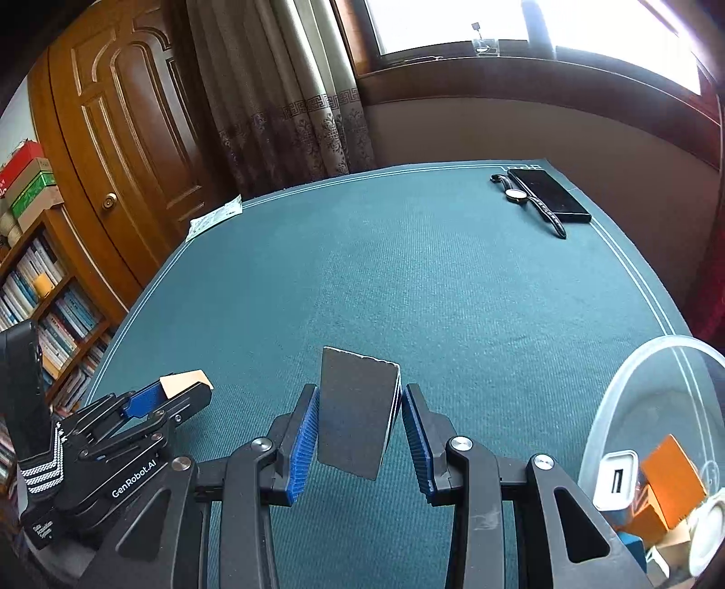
Question: How far does the wristwatch at (517, 195) lie from the point of view of this shot? A rough figure will do.
Answer: 0.31m

Question: How much farther away does the black phone at (548, 195) sit than the flat dark grey block at (356, 417)? A rough figure will do.
Answer: 0.19m

Question: In this picture, how far from the camera is the pale block at (184, 379)? A rough figure will do.
Answer: 0.18m

Question: What's the depth to the point at (370, 201)? A rough figure will do.
Answer: 0.39m

Question: Which one is more distant from the lens: the point at (400, 547) or the point at (312, 324)?
Answer: the point at (312, 324)

Question: Camera distance of the point at (335, 457)? A rough figure will do.
Answer: 0.11m

